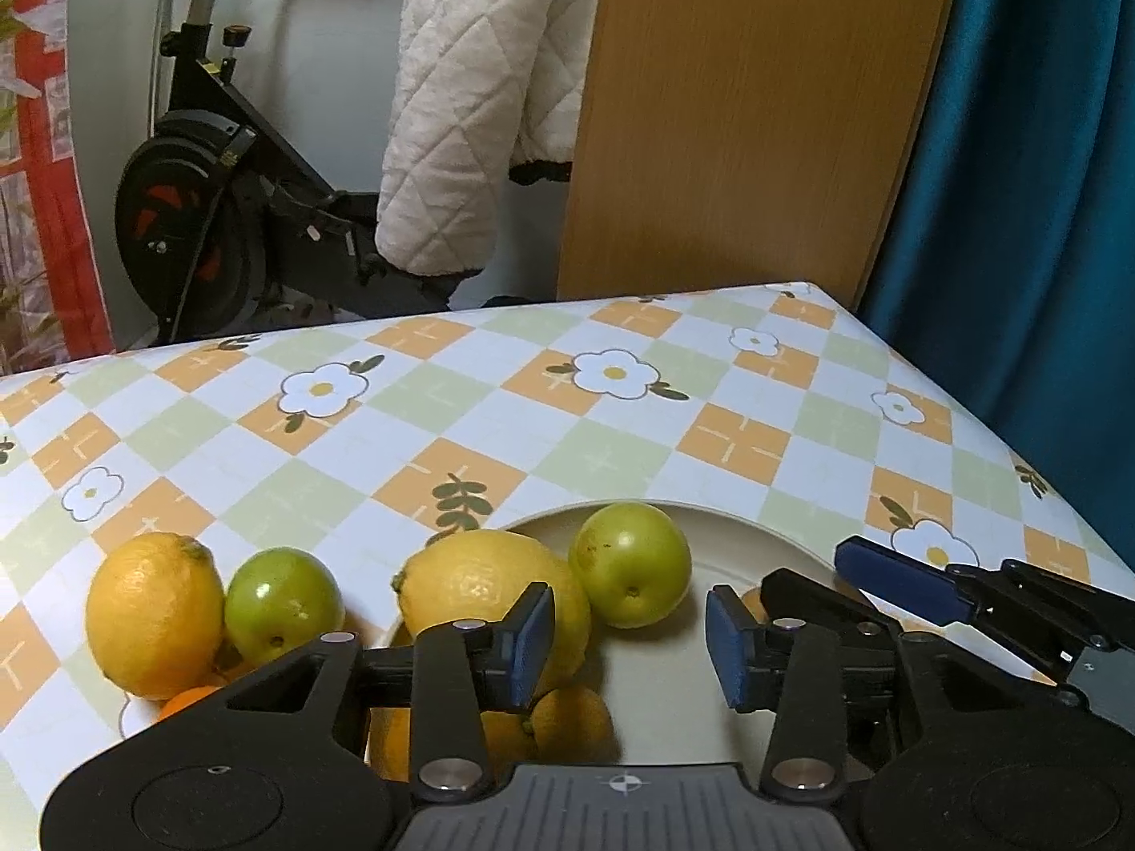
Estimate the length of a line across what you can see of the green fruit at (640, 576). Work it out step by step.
Real size: about 4.7 cm
Edge pixels: (604, 506), (662, 619)
Size in the image = sqrt((662 - 604)^2 + (619 - 506)^2) = 127 px
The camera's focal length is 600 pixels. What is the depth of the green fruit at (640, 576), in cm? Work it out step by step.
Distance from the camera = focal length * real size / size in the image = 600 * 4.7 / 127 = 22.2 cm
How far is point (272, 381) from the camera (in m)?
0.322
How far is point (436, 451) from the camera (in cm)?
29.9
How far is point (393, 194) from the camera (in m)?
0.659
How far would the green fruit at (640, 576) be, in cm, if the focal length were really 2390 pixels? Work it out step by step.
Distance from the camera = focal length * real size / size in the image = 2390 * 4.7 / 127 = 88.4 cm
